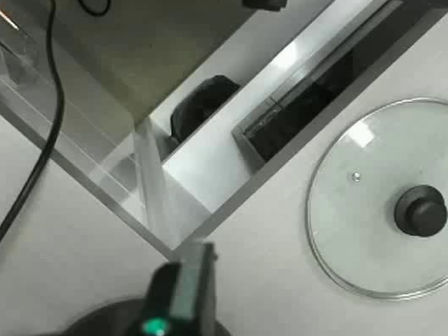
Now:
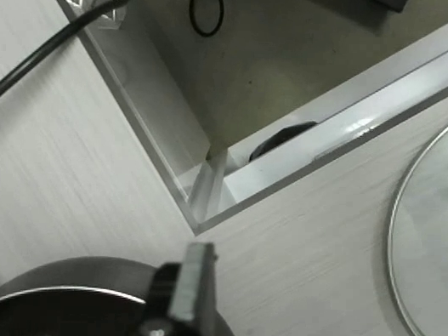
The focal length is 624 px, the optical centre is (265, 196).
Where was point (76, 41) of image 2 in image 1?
[49, 161]
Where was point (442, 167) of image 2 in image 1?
[334, 172]
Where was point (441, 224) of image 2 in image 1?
[343, 210]
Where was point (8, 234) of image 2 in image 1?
[40, 304]
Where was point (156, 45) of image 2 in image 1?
[53, 34]
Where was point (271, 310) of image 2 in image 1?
[242, 297]
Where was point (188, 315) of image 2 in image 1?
on the gripper
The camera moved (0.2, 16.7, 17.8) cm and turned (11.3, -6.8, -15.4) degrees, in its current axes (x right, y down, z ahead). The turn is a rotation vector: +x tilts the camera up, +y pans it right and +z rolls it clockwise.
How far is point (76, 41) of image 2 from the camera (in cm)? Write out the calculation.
In image 1: (49, 161)
Lens distortion: small
Corrected for the turn = (49, 161) rotated by (-11.3, 6.8, 15.4) degrees = (129, 238)
Disparity in y = 238 - 41 = 197 px
Pixels from centre = 238 - 196 = 42 px
Depth = (focal length · move down - pixels from centre · move ahead) / disparity = (624 · 16.7 - 42 · 17.8) / 197 = (10420.8 - 747.6) / 197 = 9673.2 / 197 = 49.1 cm
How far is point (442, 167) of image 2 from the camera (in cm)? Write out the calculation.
In image 1: (334, 172)
Lens distortion: small
Corrected for the turn = (334, 172) rotated by (-11.3, 6.8, 15.4) degrees = (398, 326)
Disparity in y = 326 - 167 = 159 px
Pixels from centre = 326 - 196 = 130 px
Depth = (focal length · move down - pixels from centre · move ahead) / disparity = (624 · 16.7 - 130 · 17.8) / 159 = (10420.8 - 2314) / 159 = 8106.8 / 159 = 51.0 cm
